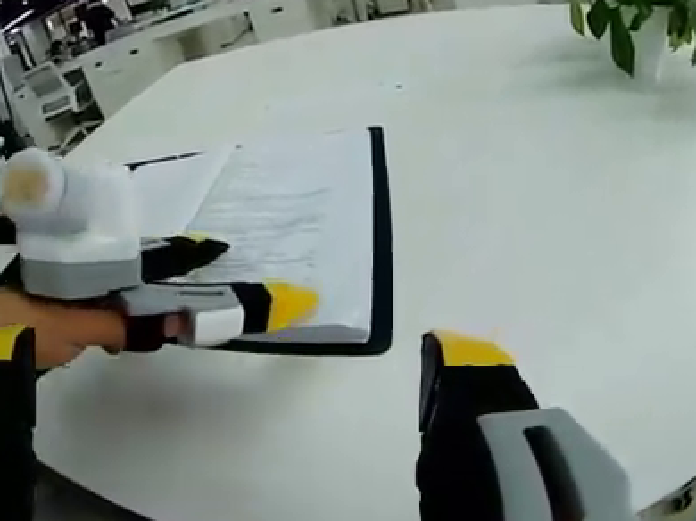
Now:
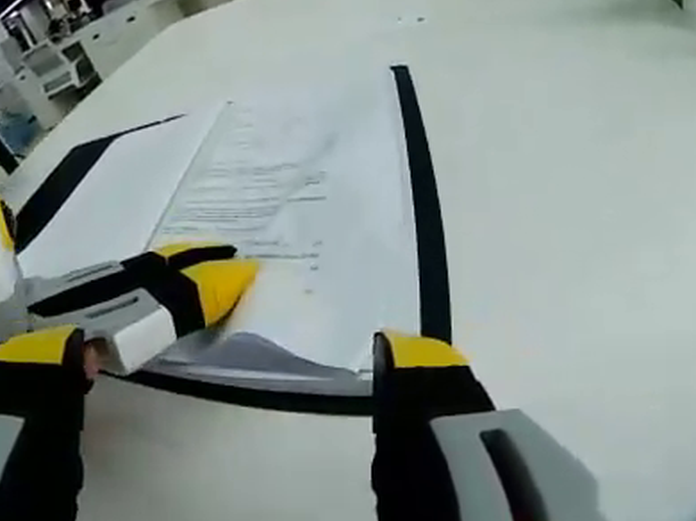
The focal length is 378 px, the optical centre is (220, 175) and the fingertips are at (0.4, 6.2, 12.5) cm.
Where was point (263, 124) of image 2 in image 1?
[264, 167]
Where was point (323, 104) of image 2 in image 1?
[313, 154]
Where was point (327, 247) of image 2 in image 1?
[316, 266]
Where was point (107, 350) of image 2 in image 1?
[188, 324]
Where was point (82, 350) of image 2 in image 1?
[165, 318]
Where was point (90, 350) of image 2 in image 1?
[173, 320]
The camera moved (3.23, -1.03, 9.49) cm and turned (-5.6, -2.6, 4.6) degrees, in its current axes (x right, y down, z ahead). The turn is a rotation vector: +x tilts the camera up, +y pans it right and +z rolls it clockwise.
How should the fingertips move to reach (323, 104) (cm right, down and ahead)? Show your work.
Match in image 1: (313, 154)
Lens distortion: small
With the camera's turn undone = (313, 154) rotated by (5.6, 2.6, -4.6) degrees = (329, 108)
Shift in x = 329 - 323 = 6 px, too small to triangulate
Estimated depth: about 32.6 cm
Right of the camera: about 9.3 cm
Down from the camera: about -6.4 cm
Offset = (right, down, depth) - fingertips = (9.3, -6.4, 32.6) - (0.4, 6.2, 12.5) = (8.9, -12.6, 20.1) cm
Would closing now pinch that exact spot? no
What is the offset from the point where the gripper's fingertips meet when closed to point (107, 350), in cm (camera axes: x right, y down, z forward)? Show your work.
Match in image 1: (188, 324)
Lens distortion: too large to triangulate
Estimated depth: about 13.7 cm
Right of the camera: about -4.6 cm
Down from the camera: about 7.1 cm
Offset = (right, down, depth) - fingertips = (-4.6, 7.1, 13.7) - (0.4, 6.2, 12.5) = (-5.0, 0.9, 1.2) cm
Would closing now pinch that exact spot? maybe
